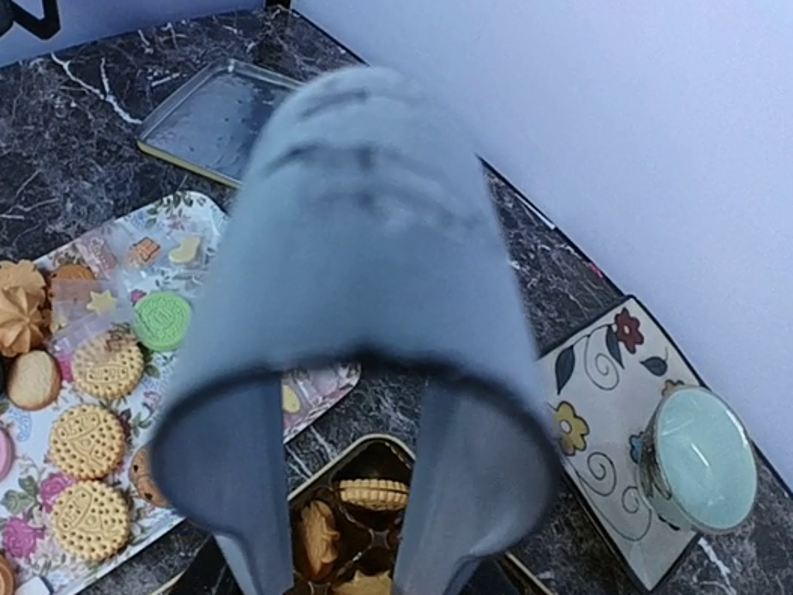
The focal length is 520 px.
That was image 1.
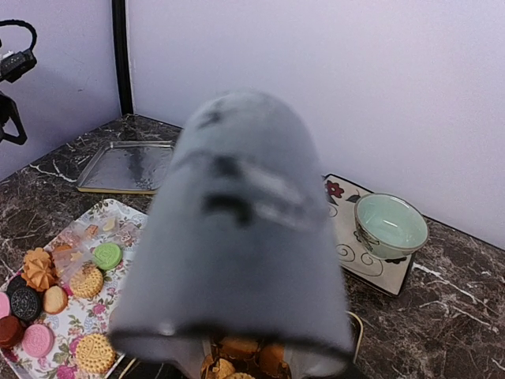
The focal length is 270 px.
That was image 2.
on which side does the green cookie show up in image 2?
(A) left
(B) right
(A) left
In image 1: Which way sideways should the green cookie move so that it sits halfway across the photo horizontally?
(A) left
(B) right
(B) right
